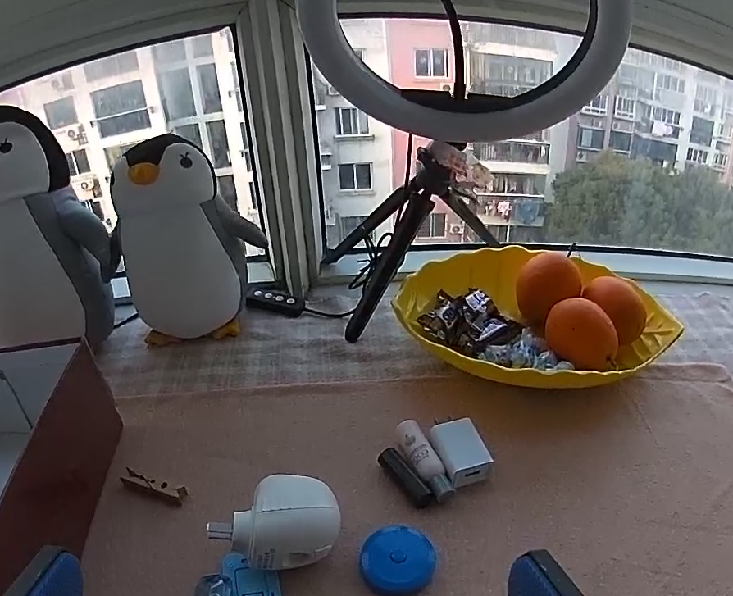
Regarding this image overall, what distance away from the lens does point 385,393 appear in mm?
442

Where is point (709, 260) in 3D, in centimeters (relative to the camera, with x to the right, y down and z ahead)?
(53.9, -9.0, 66.5)

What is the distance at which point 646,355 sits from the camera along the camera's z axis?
0.462 m

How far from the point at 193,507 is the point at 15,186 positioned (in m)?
0.355

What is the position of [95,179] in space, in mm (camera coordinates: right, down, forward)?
(-309, -154, 528)

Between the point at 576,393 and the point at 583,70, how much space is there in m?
0.288

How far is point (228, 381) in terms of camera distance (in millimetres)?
458

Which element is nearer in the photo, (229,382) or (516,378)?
(516,378)

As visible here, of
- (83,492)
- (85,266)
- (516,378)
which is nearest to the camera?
(83,492)

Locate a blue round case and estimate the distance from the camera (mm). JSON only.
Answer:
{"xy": [398, 559], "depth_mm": 290}

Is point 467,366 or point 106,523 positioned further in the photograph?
point 467,366

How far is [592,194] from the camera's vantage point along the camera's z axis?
618 mm

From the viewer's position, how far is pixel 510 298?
1.815 feet

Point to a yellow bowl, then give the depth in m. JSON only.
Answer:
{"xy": [653, 336], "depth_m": 0.476}

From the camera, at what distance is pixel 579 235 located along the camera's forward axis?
650 millimetres

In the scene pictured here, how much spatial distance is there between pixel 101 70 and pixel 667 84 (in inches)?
26.56

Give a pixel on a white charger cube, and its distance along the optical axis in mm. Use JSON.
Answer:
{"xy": [464, 452], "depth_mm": 355}

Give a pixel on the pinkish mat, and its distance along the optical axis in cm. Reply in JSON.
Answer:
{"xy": [661, 574], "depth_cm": 28.1}

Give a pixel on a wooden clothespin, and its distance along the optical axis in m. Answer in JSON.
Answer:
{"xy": [154, 488], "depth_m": 0.337}

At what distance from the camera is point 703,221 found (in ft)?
2.114

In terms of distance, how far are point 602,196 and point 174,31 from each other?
54.2 cm

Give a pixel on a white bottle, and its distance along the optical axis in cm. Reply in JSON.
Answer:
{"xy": [421, 457], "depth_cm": 35.7}

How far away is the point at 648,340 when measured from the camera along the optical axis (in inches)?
18.72
